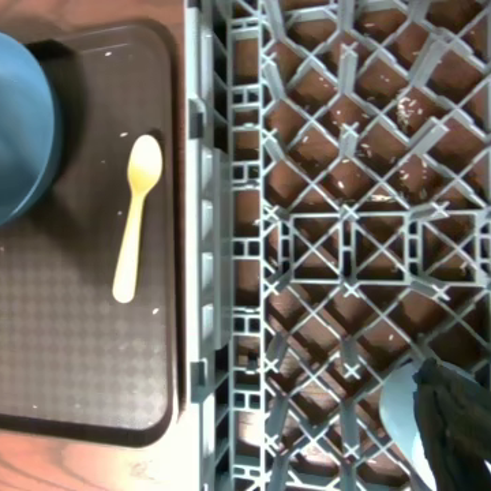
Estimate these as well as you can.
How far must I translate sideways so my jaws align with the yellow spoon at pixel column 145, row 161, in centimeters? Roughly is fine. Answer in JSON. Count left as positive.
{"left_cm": 4}
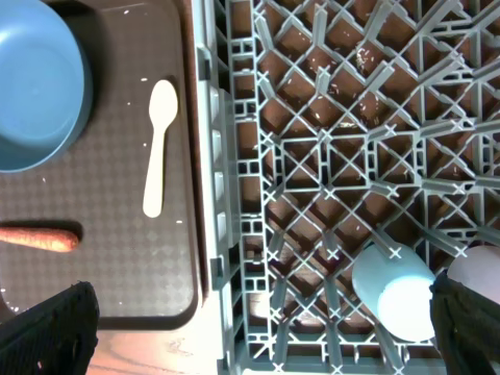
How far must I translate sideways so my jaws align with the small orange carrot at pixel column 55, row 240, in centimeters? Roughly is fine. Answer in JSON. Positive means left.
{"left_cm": 25}
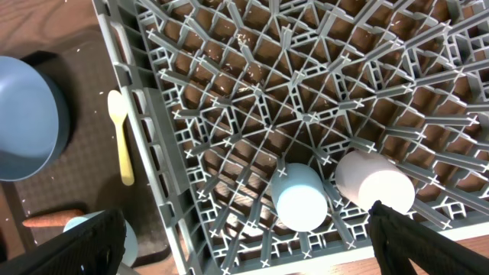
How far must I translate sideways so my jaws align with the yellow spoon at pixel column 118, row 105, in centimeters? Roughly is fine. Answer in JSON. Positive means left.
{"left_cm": 21}
